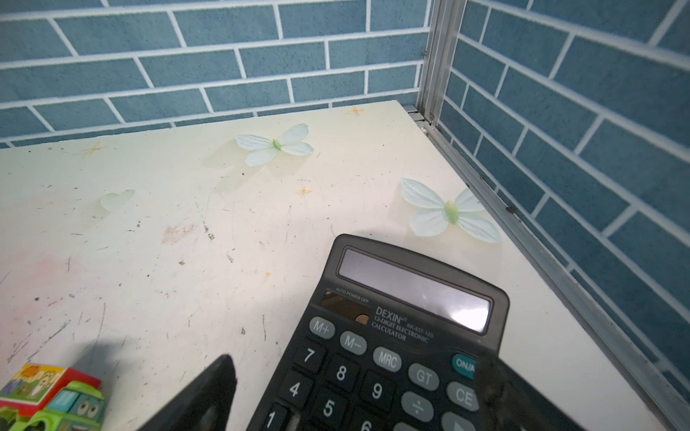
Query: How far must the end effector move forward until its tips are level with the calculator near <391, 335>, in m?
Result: 0.044 m.
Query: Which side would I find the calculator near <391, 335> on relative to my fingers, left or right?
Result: Right.
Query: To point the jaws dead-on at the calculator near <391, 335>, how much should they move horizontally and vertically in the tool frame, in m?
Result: 0.027 m to the right / 0.037 m down.
